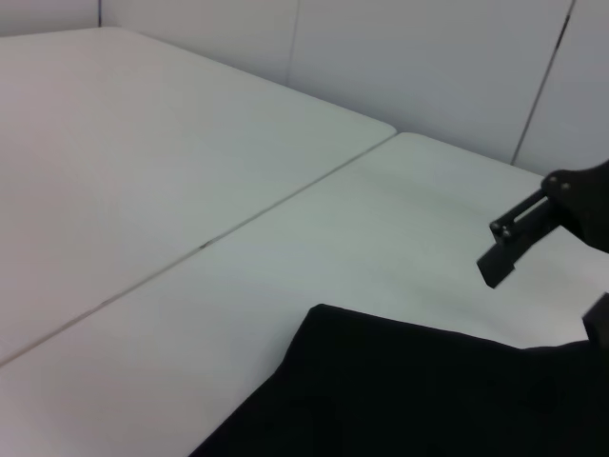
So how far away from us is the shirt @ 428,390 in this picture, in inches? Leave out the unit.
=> 15
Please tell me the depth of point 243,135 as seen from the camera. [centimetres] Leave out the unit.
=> 74
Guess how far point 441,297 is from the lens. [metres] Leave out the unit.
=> 0.51
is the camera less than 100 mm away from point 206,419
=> No.
